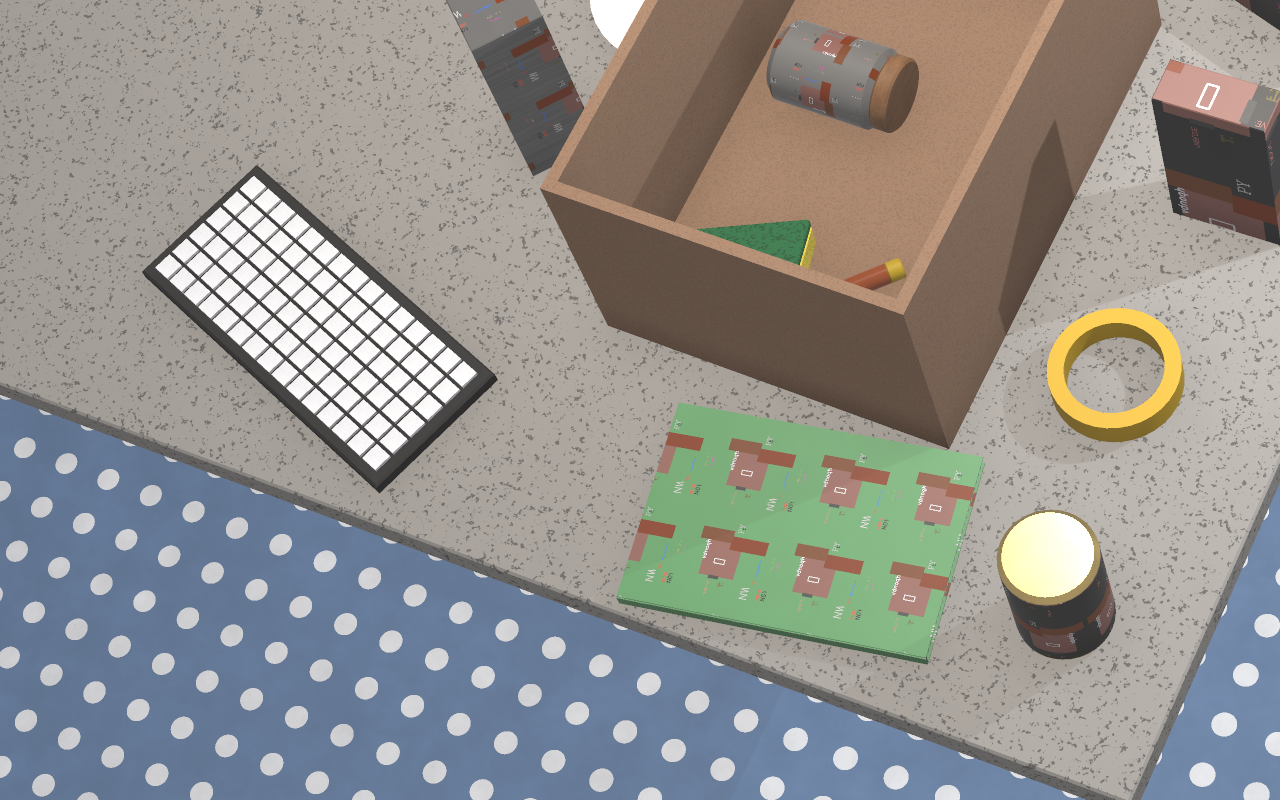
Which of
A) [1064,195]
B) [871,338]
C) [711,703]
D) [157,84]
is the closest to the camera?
[871,338]

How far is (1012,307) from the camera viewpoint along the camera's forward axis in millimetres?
2809

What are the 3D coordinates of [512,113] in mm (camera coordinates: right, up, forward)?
(-101, 226, 2896)

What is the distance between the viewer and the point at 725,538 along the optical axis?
2781 mm

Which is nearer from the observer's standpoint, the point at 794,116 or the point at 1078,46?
the point at 1078,46

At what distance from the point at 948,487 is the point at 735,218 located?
0.999 ft

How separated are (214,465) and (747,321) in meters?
0.470

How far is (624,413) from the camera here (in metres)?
2.862

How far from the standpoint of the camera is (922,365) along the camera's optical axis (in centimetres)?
266.7

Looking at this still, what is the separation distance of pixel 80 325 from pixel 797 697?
0.919 metres

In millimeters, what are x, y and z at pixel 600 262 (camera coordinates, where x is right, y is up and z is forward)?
(-30, 104, 2785)

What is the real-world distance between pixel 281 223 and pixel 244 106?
13.6cm

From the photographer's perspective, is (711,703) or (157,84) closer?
(157,84)

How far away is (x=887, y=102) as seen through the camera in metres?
2.867

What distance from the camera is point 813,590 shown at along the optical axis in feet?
9.008

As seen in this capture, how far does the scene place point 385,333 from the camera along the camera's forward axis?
2.923m

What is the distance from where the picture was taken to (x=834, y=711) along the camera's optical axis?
3582 millimetres
